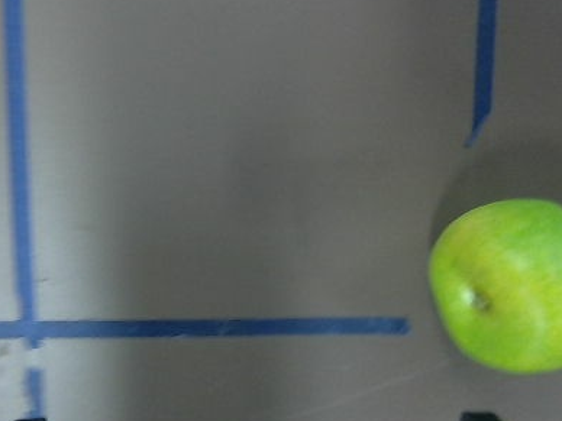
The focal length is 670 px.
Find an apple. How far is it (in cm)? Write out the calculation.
Pixel: (523, 277)
Opposite edges: (500, 202), (552, 369)
Span in the image = √((552 − 500)² + (369 − 202)²) = 175 px
True span ≈ 8.3 cm
Distance from the camera = focal length × true span ÷ span in the image = 670 × 8.3 ÷ 175 = 31.8 cm
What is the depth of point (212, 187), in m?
0.374
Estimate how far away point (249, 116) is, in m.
0.370
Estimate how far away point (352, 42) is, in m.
0.365
